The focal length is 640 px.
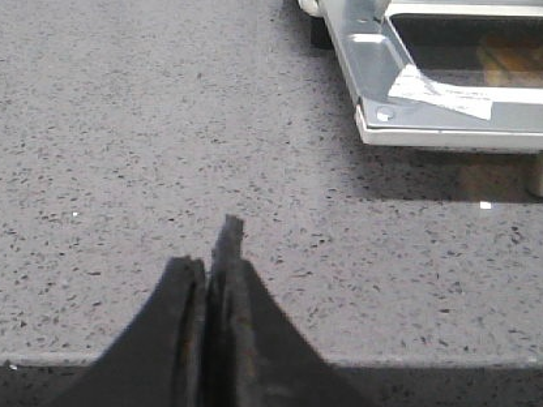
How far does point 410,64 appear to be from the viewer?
0.28m

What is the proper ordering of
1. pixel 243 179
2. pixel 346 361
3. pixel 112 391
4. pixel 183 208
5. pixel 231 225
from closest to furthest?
pixel 112 391, pixel 231 225, pixel 346 361, pixel 183 208, pixel 243 179

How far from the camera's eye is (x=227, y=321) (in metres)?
0.10

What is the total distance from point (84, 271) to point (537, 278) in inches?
5.97

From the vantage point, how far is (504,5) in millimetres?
356

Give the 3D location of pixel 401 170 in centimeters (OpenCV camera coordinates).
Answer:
(5.5, -1.5, 28.0)

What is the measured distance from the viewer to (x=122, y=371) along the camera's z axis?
0.255 ft

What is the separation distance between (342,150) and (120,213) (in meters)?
0.11

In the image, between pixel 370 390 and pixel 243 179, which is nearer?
pixel 370 390

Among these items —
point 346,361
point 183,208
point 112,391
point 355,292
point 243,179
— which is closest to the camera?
point 112,391

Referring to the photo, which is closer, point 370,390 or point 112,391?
point 112,391

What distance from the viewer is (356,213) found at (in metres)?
0.25

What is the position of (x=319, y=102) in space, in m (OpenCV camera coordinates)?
(0.025, -0.053, 0.334)

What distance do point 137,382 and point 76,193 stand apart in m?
0.19

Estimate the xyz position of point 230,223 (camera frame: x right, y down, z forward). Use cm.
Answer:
(-0.9, 0.5, 14.6)

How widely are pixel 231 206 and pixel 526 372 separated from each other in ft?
0.37

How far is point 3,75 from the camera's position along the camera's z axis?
0.34 m

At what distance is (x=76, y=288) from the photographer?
0.20m

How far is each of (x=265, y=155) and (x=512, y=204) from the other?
101 millimetres

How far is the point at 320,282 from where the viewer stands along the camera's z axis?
217 mm

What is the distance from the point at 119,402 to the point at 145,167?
0.676ft

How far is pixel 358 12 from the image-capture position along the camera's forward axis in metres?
0.33

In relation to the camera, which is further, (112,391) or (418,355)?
(418,355)
